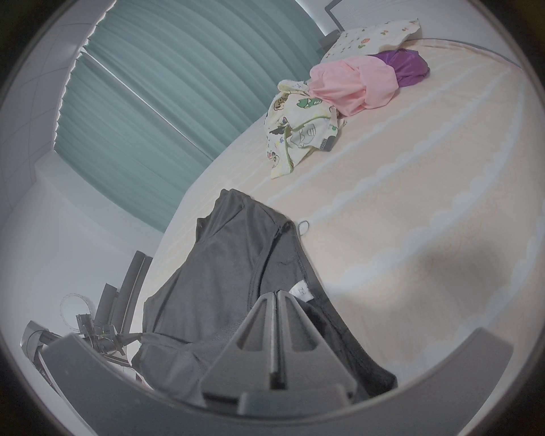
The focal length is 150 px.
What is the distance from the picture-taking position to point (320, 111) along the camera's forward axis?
0.668ft

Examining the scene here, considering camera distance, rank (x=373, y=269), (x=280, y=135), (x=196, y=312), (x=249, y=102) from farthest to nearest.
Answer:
(x=249, y=102)
(x=280, y=135)
(x=196, y=312)
(x=373, y=269)

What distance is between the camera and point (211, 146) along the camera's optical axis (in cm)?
144.1

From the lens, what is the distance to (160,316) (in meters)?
0.26

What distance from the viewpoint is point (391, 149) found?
0.445 ft

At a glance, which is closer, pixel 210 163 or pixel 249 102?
pixel 249 102

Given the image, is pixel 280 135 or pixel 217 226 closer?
pixel 280 135

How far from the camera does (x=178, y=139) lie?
1.33m

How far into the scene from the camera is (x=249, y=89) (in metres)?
1.11

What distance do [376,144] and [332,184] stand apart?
85 millimetres

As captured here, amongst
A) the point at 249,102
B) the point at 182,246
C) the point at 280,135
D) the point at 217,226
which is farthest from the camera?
the point at 249,102

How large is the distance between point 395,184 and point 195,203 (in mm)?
732

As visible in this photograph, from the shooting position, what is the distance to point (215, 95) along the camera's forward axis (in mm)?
1100

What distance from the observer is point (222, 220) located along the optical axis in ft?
0.95

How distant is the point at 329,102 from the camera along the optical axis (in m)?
0.22

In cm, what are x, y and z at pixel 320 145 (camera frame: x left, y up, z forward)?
(-7.6, 11.4, 21.2)

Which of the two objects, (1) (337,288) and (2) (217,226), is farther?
(2) (217,226)

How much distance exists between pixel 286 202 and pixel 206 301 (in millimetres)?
191

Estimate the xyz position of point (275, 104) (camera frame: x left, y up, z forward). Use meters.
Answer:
(-0.007, 0.278, 0.307)

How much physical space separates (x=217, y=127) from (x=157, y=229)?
1.90 meters

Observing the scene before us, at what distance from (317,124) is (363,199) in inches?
5.94

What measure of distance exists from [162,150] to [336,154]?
75.67 inches

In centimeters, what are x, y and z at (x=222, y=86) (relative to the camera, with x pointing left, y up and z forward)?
(46.4, 123.4, 105.0)
